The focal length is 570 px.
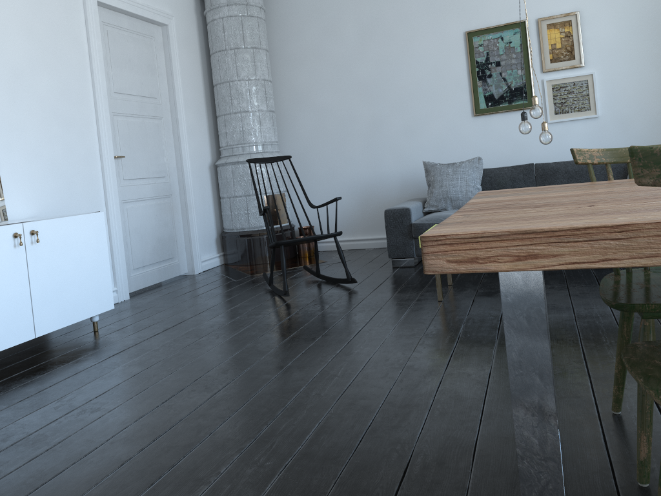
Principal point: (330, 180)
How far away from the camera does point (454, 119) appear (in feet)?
18.1

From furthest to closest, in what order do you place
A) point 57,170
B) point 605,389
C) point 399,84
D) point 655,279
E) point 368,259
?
point 399,84 > point 368,259 > point 57,170 > point 605,389 > point 655,279

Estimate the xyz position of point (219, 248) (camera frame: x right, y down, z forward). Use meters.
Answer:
(-1.14, 0.71, 5.84)

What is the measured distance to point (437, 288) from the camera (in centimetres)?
337

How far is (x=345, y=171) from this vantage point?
233 inches

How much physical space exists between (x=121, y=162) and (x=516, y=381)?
13.6 feet

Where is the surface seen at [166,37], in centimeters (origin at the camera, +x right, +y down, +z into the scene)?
(-154, -133, 532)

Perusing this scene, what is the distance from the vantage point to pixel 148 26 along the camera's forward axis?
516 centimetres

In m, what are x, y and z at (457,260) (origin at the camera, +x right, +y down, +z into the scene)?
(0.20, 0.12, 0.88)

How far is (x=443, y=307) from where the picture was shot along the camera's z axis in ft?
10.6

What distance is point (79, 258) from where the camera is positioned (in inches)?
131

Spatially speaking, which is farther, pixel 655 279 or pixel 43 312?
pixel 43 312

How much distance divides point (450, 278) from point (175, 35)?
136 inches

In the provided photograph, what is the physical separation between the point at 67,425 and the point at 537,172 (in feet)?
13.4

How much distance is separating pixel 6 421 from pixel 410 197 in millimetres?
4133

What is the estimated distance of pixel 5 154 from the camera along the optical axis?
141 inches

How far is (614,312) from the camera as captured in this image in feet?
9.18

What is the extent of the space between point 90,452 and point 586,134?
4.69 meters

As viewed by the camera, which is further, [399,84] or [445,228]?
[399,84]

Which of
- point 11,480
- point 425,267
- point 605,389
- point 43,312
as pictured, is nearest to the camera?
point 425,267

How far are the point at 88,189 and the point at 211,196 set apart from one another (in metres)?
1.68

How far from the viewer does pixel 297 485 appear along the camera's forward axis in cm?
153

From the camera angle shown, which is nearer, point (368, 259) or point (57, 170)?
point (57, 170)
